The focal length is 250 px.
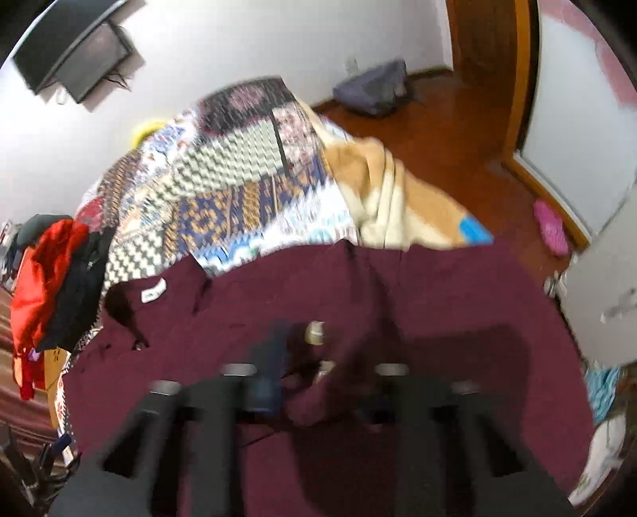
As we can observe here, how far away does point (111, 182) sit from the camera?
507 millimetres

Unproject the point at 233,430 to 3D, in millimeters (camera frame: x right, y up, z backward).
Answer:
(-21, -45, -53)

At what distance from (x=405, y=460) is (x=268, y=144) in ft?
1.57

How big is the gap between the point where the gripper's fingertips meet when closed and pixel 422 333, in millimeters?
65

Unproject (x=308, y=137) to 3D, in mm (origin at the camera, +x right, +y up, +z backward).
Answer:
(-3, 225, -397)

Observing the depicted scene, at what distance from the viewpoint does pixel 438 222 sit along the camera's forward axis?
0.21 m

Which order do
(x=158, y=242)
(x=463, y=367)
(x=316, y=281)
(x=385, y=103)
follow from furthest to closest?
(x=385, y=103)
(x=158, y=242)
(x=316, y=281)
(x=463, y=367)

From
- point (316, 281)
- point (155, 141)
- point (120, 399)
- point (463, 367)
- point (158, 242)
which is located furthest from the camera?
point (155, 141)

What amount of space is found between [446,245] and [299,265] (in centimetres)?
12.7

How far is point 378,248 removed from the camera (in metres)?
0.17

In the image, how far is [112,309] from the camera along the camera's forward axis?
25.1 centimetres

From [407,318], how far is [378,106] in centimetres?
127.0

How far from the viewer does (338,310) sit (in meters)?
0.15

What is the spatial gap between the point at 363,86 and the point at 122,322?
1.35 metres

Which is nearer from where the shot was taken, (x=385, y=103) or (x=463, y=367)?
(x=463, y=367)

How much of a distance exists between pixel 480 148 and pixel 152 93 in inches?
64.94

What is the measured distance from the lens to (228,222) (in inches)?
12.81

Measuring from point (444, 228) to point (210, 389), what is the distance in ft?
0.72

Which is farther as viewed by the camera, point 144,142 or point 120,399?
point 144,142

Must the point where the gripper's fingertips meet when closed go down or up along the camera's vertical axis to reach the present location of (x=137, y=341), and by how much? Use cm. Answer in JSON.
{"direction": "down", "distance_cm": 6.0}

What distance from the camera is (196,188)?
390 millimetres

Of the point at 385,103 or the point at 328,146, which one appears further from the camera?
the point at 385,103

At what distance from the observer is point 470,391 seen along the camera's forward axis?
0.201 ft

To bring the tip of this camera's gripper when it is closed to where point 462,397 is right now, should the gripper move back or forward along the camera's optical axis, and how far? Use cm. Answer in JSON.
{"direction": "back", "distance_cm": 7.0}

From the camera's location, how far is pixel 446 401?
0.06m

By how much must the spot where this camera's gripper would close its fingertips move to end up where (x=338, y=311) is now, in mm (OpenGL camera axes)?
(16, 7, -20)

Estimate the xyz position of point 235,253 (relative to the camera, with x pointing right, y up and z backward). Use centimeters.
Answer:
(-9.4, 1.3, -29.8)
